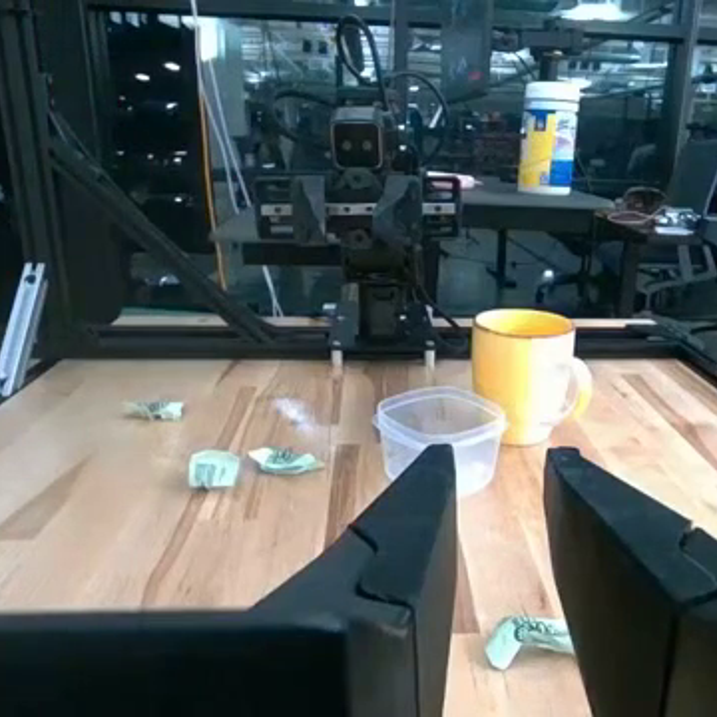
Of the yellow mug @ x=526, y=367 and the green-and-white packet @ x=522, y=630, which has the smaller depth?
The green-and-white packet, I think.
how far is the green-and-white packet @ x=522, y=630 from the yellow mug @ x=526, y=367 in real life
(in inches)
Roughly 9.0 in in a straight line.
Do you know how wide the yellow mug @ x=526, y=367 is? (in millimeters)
97 mm, roughly.
